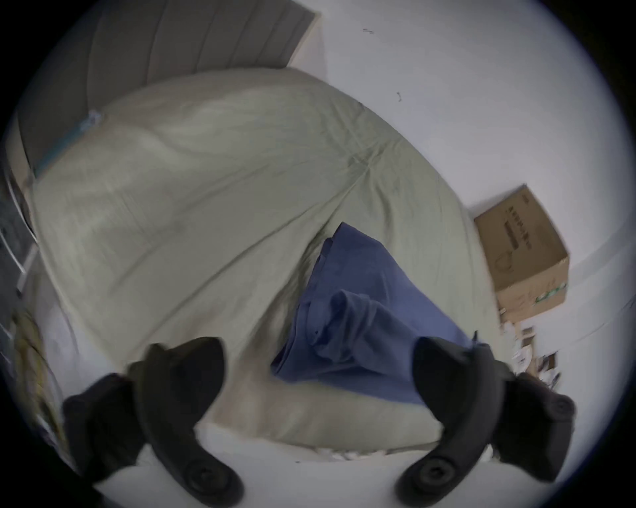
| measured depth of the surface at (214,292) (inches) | 5.2 |
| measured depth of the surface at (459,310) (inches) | 13.3 |
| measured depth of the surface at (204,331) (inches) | 4.5 |
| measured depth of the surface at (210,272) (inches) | 5.4 |
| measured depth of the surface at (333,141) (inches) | 13.6 |
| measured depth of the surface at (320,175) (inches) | 10.5 |
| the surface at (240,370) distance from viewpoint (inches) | 4.5 |
